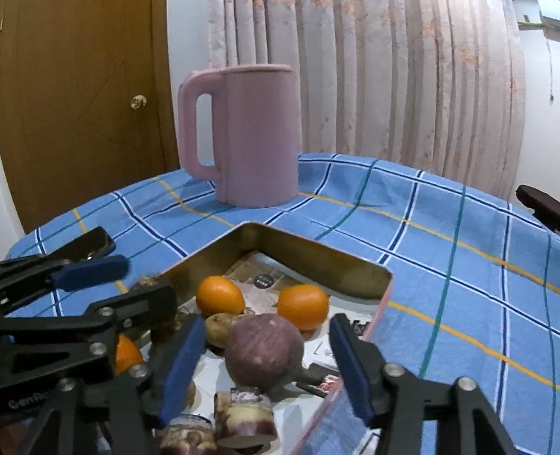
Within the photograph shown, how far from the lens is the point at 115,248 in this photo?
29.6cm

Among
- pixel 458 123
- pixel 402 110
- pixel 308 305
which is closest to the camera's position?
pixel 308 305

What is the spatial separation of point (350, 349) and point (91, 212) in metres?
0.420

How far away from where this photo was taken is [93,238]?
30.3cm

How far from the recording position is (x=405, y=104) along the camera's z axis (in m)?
1.116

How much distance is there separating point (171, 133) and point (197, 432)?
1.063 meters

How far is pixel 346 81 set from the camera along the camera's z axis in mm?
1001

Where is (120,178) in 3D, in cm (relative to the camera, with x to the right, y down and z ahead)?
(-64.2, -21.4, 91.1)

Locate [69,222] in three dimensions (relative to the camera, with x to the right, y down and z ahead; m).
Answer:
(-0.329, -0.017, 0.316)

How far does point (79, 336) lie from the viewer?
0.078 m

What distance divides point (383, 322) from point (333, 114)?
98.2 centimetres

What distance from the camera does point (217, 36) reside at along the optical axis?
72.0cm

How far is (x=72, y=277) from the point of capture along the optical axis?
124mm

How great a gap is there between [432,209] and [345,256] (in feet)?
0.699

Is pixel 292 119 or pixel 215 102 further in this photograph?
pixel 292 119

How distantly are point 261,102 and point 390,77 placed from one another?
3.348 ft

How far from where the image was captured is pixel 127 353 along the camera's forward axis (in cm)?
13.1

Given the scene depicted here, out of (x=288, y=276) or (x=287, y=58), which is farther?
(x=287, y=58)

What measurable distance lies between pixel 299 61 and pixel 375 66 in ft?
1.283

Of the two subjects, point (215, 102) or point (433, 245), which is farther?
point (215, 102)

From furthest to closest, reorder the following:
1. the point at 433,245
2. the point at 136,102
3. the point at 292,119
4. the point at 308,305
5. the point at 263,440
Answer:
the point at 136,102
the point at 292,119
the point at 433,245
the point at 308,305
the point at 263,440

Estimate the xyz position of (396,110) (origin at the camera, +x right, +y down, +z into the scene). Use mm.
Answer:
(579, -593, 1123)

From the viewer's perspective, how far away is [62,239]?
29.2 cm
